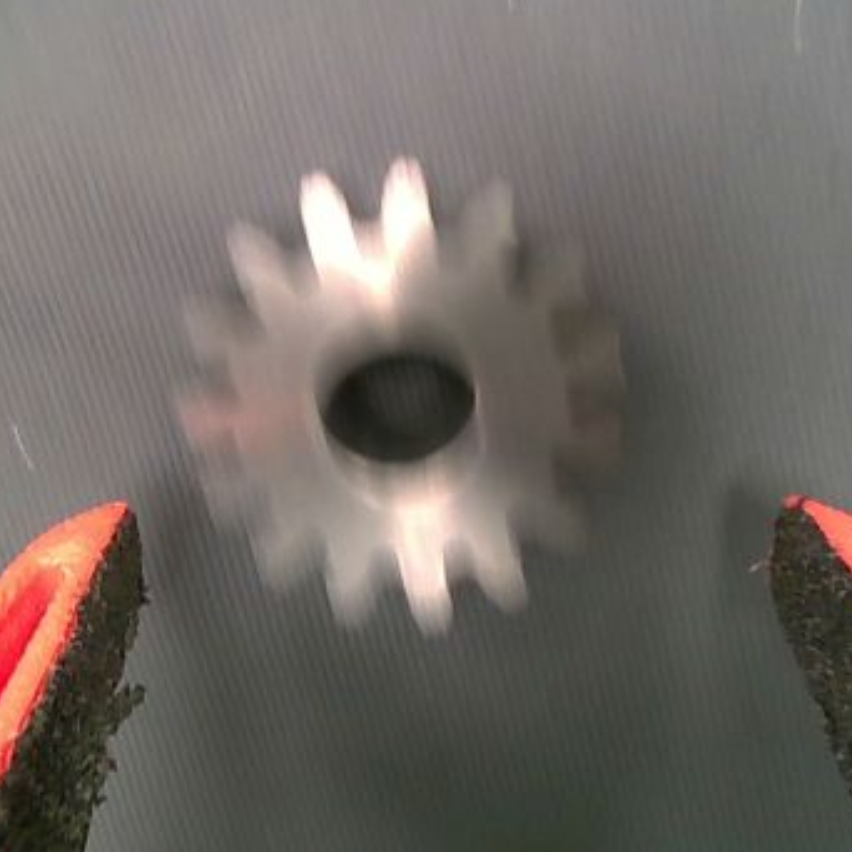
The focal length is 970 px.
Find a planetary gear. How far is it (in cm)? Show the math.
Position in the image: (404, 407)
Endpoints: (204, 377), (619, 413)
Size in the image = √((619 − 204)² + (413 − 377)²) = 417 px
Physical size ≈ 4.7 cm
Distance = focal length × physical size / size in the image = 970 × 4.7 / 417 = 10.9 cm
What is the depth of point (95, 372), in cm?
11.6
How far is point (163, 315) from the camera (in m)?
0.114
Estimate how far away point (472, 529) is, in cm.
10.6
